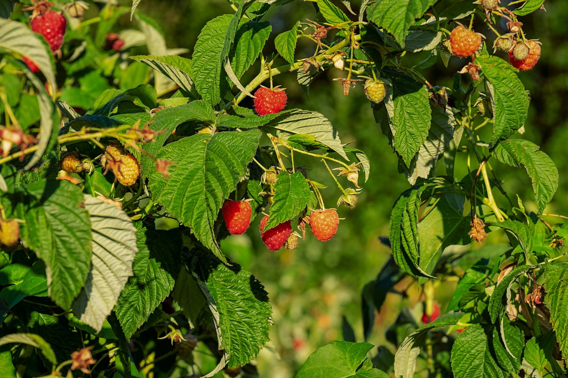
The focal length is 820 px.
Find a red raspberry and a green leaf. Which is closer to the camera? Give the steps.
Red raspberry: at (50, 28), depth: about 49.3 cm
Green leaf: at (105, 262), depth: about 44.8 cm
Compare the depths: 44.8 < 49.3
Answer: green leaf
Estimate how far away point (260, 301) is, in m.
0.56
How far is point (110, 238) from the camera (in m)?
0.45
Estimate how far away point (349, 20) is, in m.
0.54
